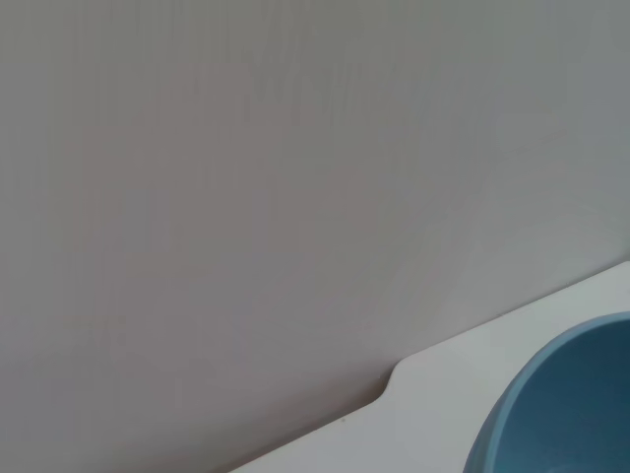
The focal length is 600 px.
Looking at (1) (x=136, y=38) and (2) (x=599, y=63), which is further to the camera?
(2) (x=599, y=63)

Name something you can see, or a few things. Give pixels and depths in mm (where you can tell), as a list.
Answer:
- plain grey wall [247,197]: 302 mm
- blue bowl [566,404]

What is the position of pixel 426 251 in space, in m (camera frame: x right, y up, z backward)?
(0.084, -0.009, -0.424)

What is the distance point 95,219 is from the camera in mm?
258

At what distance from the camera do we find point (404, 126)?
1.136ft

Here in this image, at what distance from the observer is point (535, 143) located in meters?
0.441

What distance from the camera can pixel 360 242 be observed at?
37.4 centimetres

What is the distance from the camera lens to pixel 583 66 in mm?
431

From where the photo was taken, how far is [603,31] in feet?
1.396

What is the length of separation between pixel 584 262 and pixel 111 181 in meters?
0.500

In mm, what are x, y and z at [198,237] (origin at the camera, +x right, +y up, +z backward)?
(-54, 1, -295)

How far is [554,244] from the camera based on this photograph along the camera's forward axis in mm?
542

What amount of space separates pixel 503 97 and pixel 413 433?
9.07 inches

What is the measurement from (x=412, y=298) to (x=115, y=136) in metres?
0.265

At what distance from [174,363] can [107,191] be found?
0.115m

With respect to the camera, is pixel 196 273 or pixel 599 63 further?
pixel 599 63

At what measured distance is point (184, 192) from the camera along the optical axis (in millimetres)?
278

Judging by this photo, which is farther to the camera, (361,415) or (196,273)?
(361,415)
